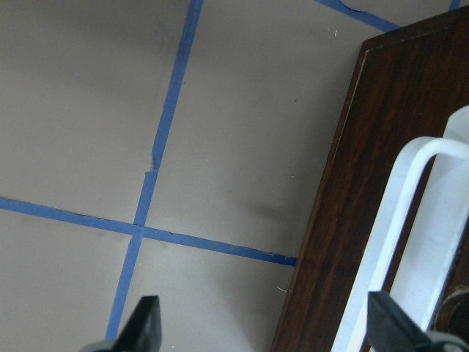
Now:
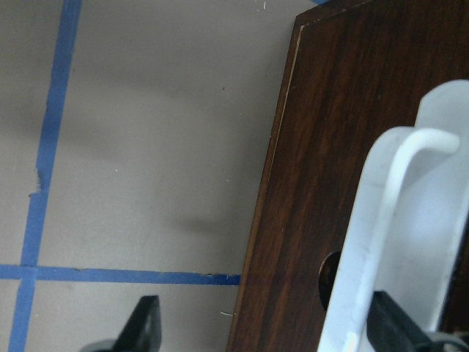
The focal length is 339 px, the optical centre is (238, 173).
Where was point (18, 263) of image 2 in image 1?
[132, 222]
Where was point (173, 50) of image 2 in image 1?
[258, 69]
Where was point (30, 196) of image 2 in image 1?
[145, 173]
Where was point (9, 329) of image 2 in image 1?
[120, 271]
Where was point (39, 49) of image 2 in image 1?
[163, 67]
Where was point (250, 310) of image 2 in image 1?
[303, 286]
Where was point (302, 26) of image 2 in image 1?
[367, 51]
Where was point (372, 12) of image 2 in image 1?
[424, 44]
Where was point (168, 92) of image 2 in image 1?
[251, 102]
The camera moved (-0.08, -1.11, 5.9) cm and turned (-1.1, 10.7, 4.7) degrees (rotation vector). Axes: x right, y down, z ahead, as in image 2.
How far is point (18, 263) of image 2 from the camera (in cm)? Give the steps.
Same point in image 1: (132, 222)
Lens distortion: small
Without the rotation = (132, 222) rotated by (1.1, -10.7, -4.7) degrees = (62, 231)
Parallax in x = 62 - 18 = 44 px
Pixels from centre = 62 - 238 = -176 px
Depth = (focal length * move right - pixels from centre * move ahead) / parallax = (339 * (-0.08) - (-176) * 5.9) / 44 = (-27.12 - (-1038.4)) / 44 = 1011.28 / 44 = 23.0 cm
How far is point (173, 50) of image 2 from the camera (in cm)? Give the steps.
Same point in image 1: (258, 69)
Lens distortion: small
Without the rotation = (258, 69) rotated by (1.1, -10.7, -4.7) degrees = (185, 62)
Parallax in x = 185 - 173 = 12 px
Pixels from centre = 185 - 238 = -53 px
Depth = (focal length * move right - pixels from centre * move ahead) / parallax = (339 * (-0.08) - (-53) * 5.9) / 12 = (-27.12 - (-312.7)) / 12 = 285.58 / 12 = 23.8 cm
